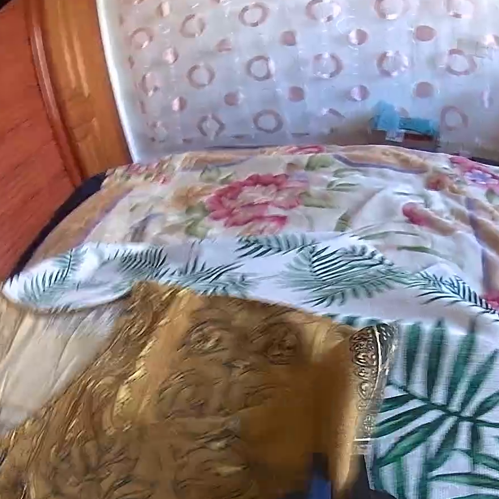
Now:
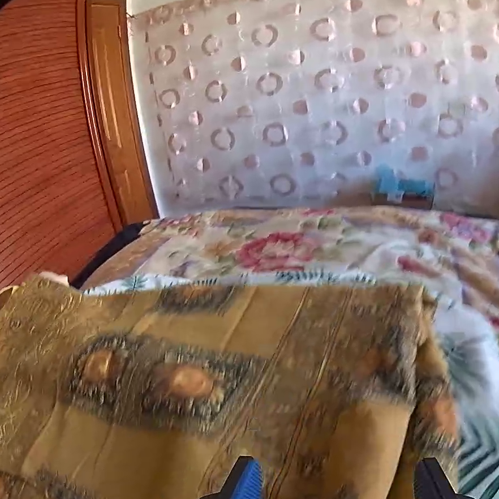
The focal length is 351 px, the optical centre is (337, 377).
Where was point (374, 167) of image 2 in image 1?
[372, 102]
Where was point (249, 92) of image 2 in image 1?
[231, 24]
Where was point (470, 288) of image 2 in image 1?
[491, 250]
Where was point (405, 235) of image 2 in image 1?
[410, 179]
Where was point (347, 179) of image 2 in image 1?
[341, 115]
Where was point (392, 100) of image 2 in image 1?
[395, 32]
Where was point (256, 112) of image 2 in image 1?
[238, 45]
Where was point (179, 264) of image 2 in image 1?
[141, 218]
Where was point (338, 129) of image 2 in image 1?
[331, 62]
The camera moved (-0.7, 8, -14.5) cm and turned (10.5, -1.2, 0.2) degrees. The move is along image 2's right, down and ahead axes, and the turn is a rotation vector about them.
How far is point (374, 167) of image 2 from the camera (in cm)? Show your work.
Same point in image 1: (372, 102)
Lens distortion: too large to triangulate
Estimated depth ≈ 162.4 cm
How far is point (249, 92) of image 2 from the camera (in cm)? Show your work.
Same point in image 1: (231, 24)
Lens distortion: too large to triangulate
Estimated depth ≈ 136.1 cm
